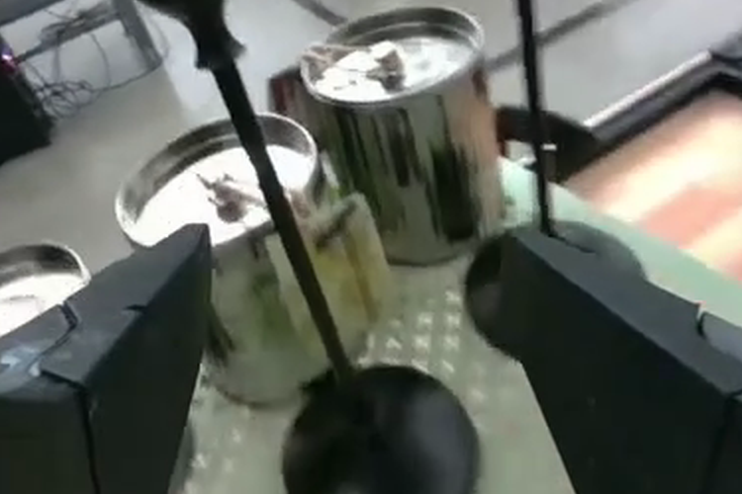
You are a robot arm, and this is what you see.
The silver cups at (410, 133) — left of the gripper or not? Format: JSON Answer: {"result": false}
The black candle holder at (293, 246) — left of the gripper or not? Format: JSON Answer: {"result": true}
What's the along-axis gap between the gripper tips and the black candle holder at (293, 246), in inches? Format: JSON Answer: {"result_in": 2.0}
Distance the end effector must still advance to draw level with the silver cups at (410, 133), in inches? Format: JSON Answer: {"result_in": 5.5}
